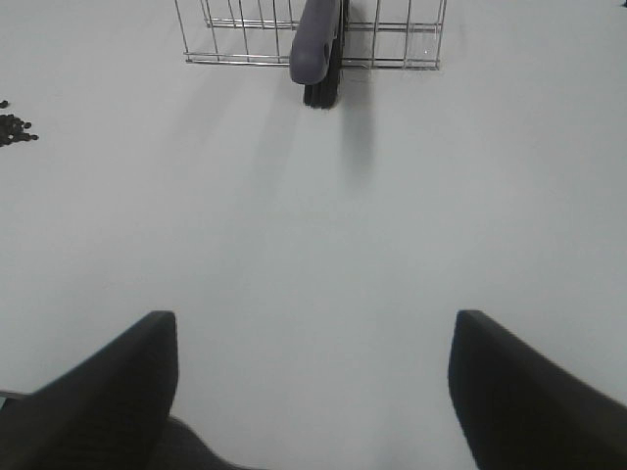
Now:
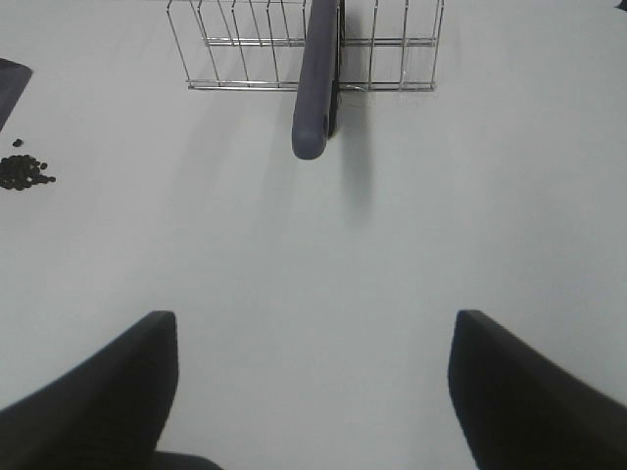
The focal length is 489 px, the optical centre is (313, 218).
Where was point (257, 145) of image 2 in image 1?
[253, 112]
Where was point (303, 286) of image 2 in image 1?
[296, 244]
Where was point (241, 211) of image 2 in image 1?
[233, 171]
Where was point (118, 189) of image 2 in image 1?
[103, 148]
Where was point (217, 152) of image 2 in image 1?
[211, 117]
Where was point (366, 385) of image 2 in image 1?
[364, 346]
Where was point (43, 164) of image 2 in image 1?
[27, 124]
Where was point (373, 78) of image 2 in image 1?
[377, 56]
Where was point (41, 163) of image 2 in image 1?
[25, 122]
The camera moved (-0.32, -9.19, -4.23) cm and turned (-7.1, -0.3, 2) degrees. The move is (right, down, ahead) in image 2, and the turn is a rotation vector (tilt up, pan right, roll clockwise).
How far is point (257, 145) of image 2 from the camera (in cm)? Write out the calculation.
Same point in image 1: (253, 112)
Lens distortion: small
Corrected for the turn = (253, 112) rotated by (7.1, 0.3, -2) degrees = (249, 49)
Disparity in y = 49 - 145 = -96 px
Pixels from centre = 49 - 218 = -169 px
Depth = (focal length * move down - pixels from centre * move ahead) / disparity = (489 * (-9.19) - (-169) * (-4.23)) / (-96) = (-4493.91 - 714.87) / (-96) = -5208.78 / (-96) = 54.3 cm
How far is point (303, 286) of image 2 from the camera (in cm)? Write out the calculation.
Same point in image 1: (296, 244)
Lens distortion: small
Corrected for the turn = (296, 244) rotated by (7.1, 0.3, -2) degrees = (298, 184)
Disparity in y = 184 - 286 = -102 px
Pixels from centre = 184 - 218 = -34 px
Depth = (focal length * move down - pixels from centre * move ahead) / disparity = (489 * (-9.19) - (-34) * (-4.23)) / (-102) = (-4493.91 - 143.82) / (-102) = -4637.73 / (-102) = 45.5 cm
